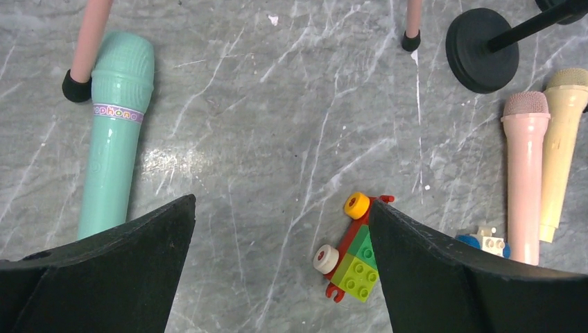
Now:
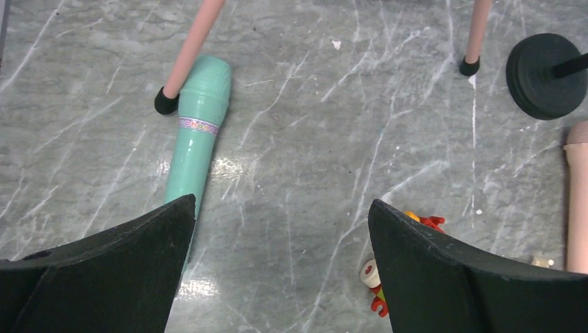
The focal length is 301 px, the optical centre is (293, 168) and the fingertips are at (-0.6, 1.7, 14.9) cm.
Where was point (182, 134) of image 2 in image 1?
[97, 123]
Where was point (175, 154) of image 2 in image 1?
[91, 147]
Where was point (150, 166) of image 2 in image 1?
[65, 163]
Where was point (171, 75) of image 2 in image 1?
[76, 55]
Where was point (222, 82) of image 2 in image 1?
[142, 61]
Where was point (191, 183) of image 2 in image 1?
[113, 179]
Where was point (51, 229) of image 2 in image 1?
out of view
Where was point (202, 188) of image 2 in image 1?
[130, 184]
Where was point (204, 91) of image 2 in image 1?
[121, 72]
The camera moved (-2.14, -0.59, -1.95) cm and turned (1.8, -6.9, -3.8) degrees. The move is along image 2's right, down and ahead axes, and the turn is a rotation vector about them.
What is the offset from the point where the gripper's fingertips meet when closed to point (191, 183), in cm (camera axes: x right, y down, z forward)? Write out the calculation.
In image 1: (113, 179)
Lens distortion: small
Corrected for the turn = (113, 179) rotated by (-1.8, 6.9, 3.8) degrees = (158, 177)
Disparity in x = 158 − 191 = -33 px
Pixels from centre = 158 − 293 = -135 px
Depth = (focal length × move right − pixels from centre × move ahead) / disparity = (301 × (-2.14) − (-135) × (-1.95)) / (-33) = (-644.14 − 263.25) / (-33) = -907.39 / (-33) = 27.5 cm
Right of the camera = (x − centre x) × depth / focal length = (191 − 293) × 27.5 / 301 = -9.3 cm
Down from the camera = (y − centre y) × depth / focal length = (183 − 168) × 27.5 / 301 = 1.4 cm
From the fingertips = (right, down, depth) − fingertips = (-9.3, 1.4, 27.5) − (-0.6, 1.7, 14.9) = (-8.7, -0.3, 12.6) cm
Would the fingertips close on that exact spot? no
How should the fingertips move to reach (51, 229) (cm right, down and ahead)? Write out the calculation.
In image 1: out of view, so can't triangulate
Depth by eye ≈ 27.6 cm
Right of the camera ≈ -22.5 cm
Down from the camera ≈ 5.7 cm
From the fingertips = (right, down, depth) − fingertips = (-22.5, 5.7, 27.6) − (-0.6, 1.7, 14.9) = (-21.9, 4.0, 12.7) cm
Would the fingertips close on that exact spot? no
